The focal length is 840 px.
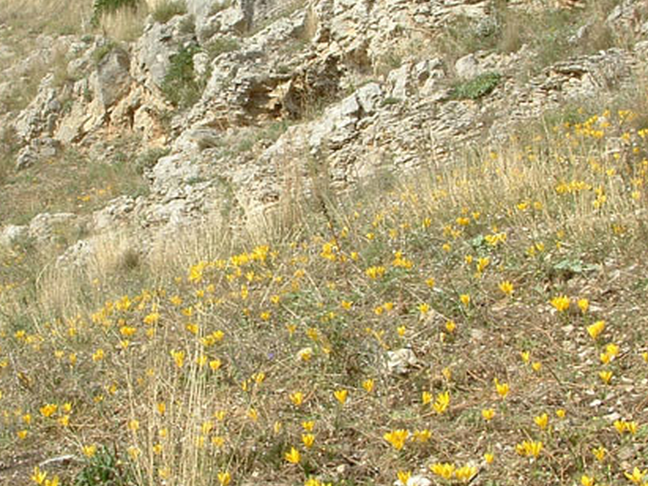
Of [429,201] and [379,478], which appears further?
[429,201]

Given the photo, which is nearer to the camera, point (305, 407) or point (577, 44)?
point (305, 407)

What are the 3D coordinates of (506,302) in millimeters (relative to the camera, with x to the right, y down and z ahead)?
(824, 268, 3968)

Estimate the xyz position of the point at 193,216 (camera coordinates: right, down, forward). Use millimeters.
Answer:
(-1233, -245, 7821)

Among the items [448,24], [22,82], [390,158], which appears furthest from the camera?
[22,82]

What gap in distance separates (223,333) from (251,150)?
525 cm

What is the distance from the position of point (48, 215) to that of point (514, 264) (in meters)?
7.19

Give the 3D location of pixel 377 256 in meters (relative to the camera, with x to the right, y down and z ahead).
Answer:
(0.29, 0.07, 4.68)

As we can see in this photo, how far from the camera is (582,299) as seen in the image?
3803mm

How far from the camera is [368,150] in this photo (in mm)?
7870

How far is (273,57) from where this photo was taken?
10027mm

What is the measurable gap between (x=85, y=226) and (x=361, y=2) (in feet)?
13.1

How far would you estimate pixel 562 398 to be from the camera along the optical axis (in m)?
3.19

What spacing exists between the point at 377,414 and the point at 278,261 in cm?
179

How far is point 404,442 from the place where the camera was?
120 inches

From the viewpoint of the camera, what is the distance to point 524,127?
6600mm

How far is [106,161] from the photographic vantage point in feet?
37.4

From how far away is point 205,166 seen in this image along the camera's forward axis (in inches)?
363

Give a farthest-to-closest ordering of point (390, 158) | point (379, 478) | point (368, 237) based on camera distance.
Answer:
point (390, 158)
point (368, 237)
point (379, 478)

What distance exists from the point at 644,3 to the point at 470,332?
5272 mm

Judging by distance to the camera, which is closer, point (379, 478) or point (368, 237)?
point (379, 478)

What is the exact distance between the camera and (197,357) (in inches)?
141

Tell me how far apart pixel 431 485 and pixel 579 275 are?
157cm
